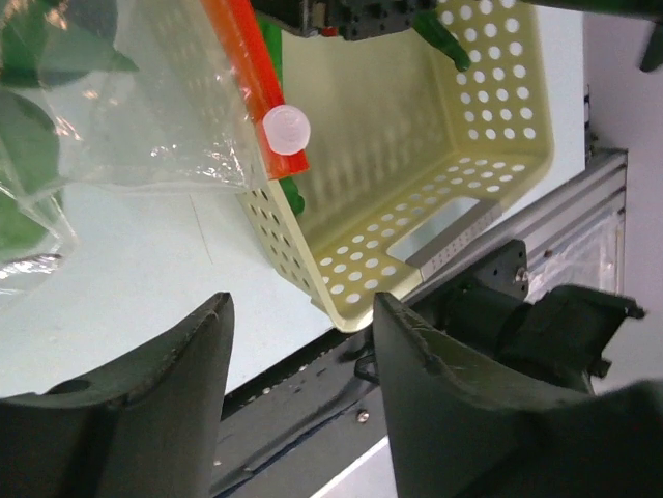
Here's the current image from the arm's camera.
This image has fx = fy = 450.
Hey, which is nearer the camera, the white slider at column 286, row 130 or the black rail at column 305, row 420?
white slider

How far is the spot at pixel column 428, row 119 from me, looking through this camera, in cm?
35.9

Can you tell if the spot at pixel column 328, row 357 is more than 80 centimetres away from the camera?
No

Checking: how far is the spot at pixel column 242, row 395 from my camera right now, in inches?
12.6

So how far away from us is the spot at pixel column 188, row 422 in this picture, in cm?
8.8

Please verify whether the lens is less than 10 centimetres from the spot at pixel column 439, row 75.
No

